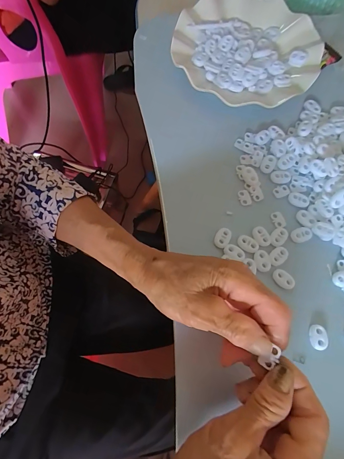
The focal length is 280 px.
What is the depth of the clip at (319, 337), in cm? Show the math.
Edge pixels: (318, 324), (318, 351)
Physical span ≈ 2.5 cm
Apparent span = 351 - 324 = 27 px
Distance from the camera = focal length * physical span / apparent span = 280 * 2.5 / 27 = 25.9 cm
